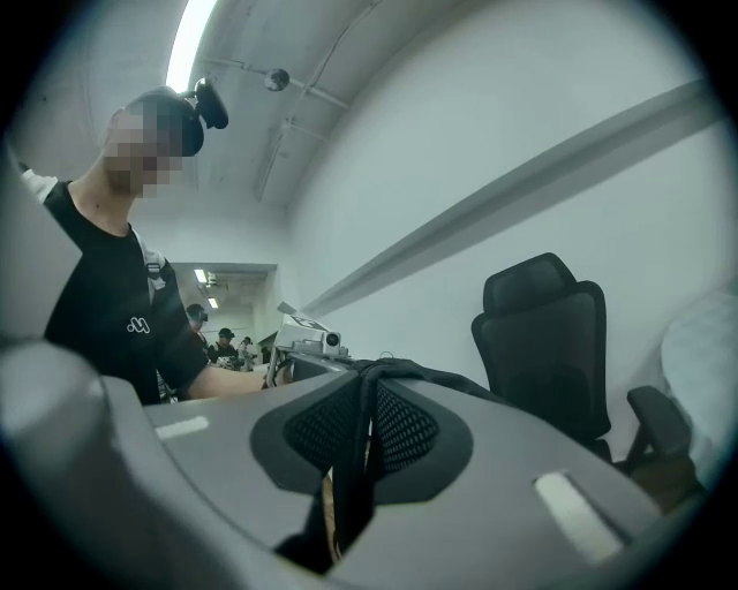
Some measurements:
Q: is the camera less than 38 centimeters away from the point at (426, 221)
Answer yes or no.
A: no
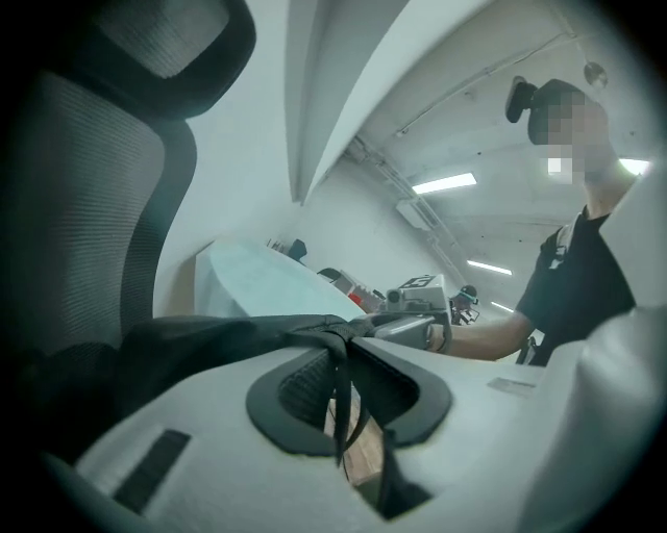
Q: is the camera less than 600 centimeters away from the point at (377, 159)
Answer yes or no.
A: yes
